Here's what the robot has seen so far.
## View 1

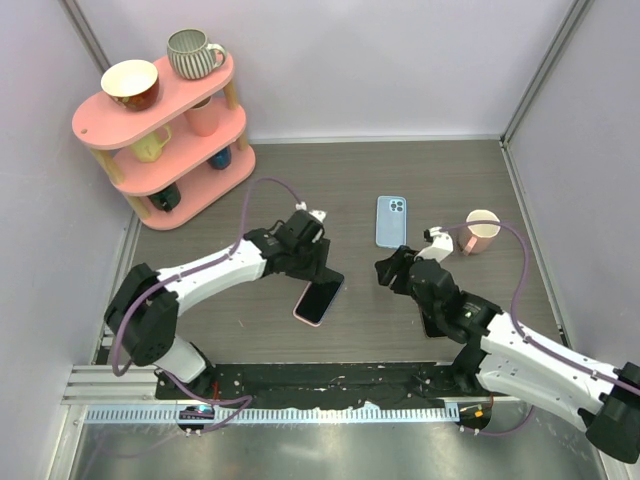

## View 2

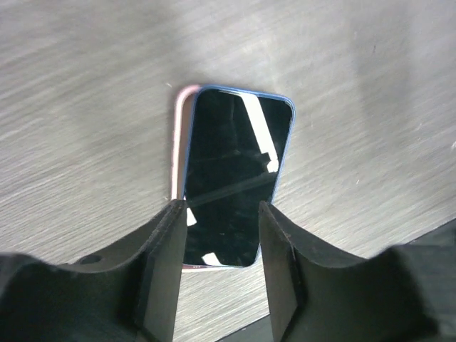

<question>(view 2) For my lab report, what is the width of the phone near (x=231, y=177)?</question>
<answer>7.3cm.</answer>
